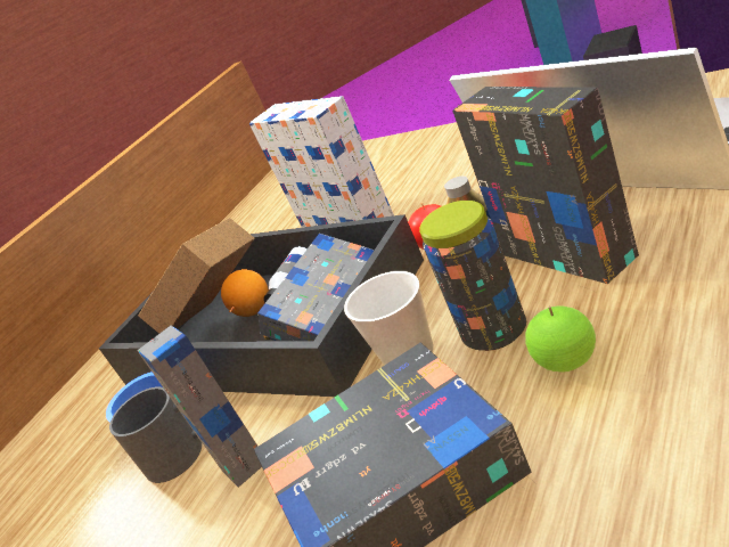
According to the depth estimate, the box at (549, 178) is 763mm from the camera.
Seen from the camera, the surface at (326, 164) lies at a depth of 1025mm.
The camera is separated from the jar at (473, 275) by 722mm.
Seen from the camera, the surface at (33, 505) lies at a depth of 868mm.
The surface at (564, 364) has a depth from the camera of 684mm.
